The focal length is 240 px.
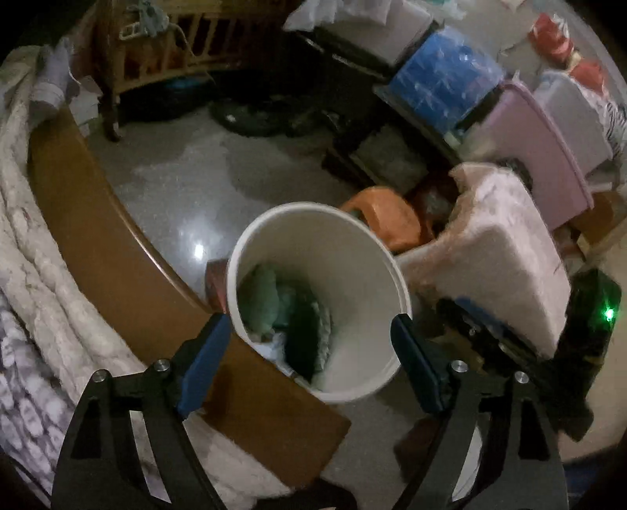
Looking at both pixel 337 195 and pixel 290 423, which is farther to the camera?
pixel 337 195

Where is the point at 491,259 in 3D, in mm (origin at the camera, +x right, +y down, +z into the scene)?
(352, 7, 370)

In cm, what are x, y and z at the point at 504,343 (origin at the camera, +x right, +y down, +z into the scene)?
(12.3, 5.5, 10.8)

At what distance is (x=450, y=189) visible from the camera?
830 mm

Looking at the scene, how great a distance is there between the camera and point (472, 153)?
0.64 metres

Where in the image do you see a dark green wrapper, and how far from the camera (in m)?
(304, 341), 0.434 m

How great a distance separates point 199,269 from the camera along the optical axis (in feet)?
1.97

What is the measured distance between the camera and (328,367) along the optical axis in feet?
1.33

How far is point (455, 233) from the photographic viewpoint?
389 millimetres

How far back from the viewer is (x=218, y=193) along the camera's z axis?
0.73m

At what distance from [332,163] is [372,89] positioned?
0.36 m

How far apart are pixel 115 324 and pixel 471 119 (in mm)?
1028

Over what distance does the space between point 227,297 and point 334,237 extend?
0.716 ft

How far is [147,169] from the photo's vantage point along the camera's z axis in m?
0.64

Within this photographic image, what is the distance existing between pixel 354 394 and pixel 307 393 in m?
0.12

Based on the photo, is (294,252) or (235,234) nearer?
(294,252)

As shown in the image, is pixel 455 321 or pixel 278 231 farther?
pixel 278 231

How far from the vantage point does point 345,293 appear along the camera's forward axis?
1.485 ft
